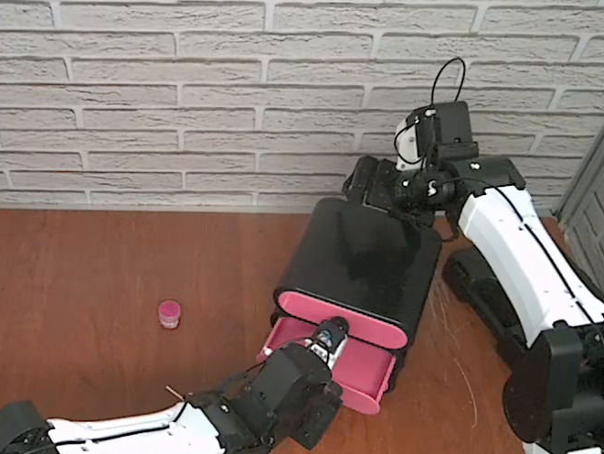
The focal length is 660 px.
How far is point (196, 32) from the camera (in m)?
1.00
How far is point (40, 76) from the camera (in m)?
1.06
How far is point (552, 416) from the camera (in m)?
0.60
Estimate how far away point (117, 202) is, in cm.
126.3
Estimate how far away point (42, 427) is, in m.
0.50
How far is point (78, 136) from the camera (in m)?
1.15
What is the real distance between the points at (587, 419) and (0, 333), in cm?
82.5
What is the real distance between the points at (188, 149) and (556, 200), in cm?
69.9
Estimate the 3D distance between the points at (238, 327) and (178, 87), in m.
0.40
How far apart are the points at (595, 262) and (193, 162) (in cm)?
74.6
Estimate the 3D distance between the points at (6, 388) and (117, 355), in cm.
17.1
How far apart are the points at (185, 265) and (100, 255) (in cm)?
15.7
